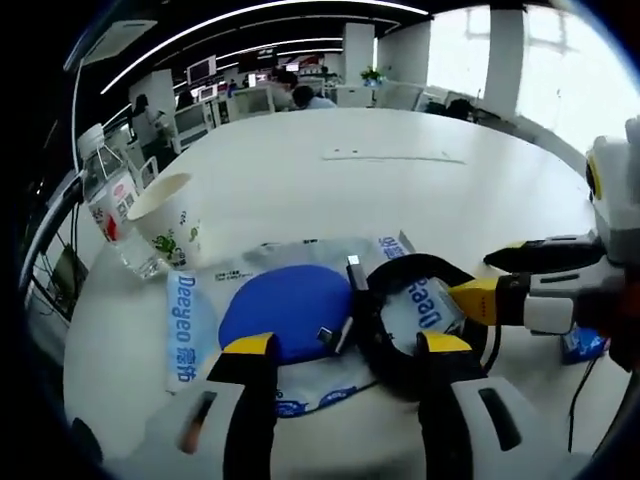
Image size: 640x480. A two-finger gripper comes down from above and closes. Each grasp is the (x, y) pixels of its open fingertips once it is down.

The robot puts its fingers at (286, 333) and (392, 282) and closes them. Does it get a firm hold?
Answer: Yes

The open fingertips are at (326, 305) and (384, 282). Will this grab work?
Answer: Yes

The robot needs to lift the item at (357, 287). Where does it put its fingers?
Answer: [[303, 350], [396, 313]]

